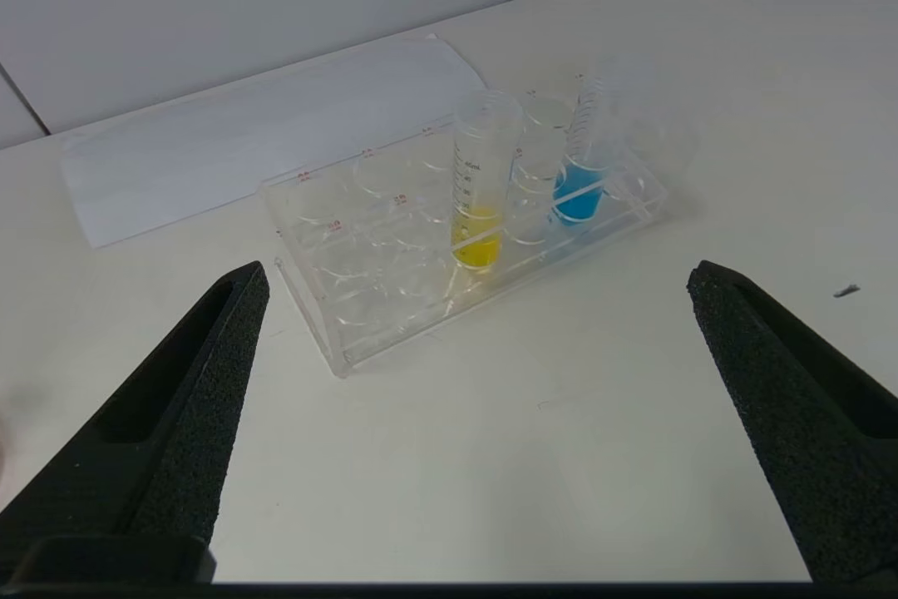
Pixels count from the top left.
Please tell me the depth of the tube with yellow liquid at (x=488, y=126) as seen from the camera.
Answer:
0.229 m
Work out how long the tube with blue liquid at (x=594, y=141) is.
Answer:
0.098 m
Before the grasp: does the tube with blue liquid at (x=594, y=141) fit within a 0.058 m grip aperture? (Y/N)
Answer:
Y
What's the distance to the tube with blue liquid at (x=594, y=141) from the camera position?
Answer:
0.288 m
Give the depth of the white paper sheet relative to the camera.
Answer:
0.356 m
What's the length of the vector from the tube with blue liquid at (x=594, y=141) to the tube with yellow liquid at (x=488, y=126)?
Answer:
0.087 m
